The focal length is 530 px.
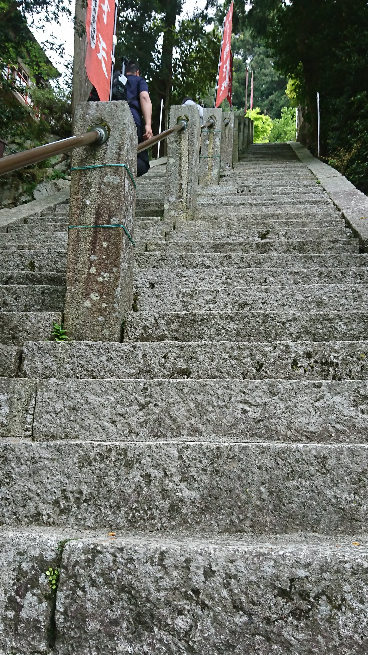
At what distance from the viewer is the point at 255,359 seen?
2.41 m

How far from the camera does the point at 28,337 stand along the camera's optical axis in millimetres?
2681

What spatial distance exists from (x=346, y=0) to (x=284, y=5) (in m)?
2.17

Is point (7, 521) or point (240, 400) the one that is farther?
point (240, 400)

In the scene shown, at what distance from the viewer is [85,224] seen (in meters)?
2.70

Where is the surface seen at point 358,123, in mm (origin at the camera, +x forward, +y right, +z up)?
(12506, 4014, 4668)

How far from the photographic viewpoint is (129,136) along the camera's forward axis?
2.84 m

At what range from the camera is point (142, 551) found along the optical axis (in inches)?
56.6

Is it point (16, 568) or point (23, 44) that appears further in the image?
point (23, 44)

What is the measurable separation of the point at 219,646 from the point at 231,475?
51 centimetres

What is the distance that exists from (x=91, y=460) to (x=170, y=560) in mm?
487

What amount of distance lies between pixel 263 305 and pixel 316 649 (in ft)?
6.55

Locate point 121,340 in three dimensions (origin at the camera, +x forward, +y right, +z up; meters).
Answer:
(2.73, -0.32, -0.07)

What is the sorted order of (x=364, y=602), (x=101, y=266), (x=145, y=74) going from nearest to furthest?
(x=364, y=602) → (x=101, y=266) → (x=145, y=74)

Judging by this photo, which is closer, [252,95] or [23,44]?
[23,44]

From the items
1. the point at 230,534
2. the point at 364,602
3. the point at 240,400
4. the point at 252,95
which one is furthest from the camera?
the point at 252,95

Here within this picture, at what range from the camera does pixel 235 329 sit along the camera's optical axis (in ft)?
9.11

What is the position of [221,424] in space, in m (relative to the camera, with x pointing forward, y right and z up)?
(2.00, 0.14, -0.37)

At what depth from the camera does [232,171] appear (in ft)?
33.0

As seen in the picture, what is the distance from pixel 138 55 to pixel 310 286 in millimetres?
15656

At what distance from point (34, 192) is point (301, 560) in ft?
33.6

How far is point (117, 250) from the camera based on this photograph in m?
2.68

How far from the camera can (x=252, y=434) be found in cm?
197
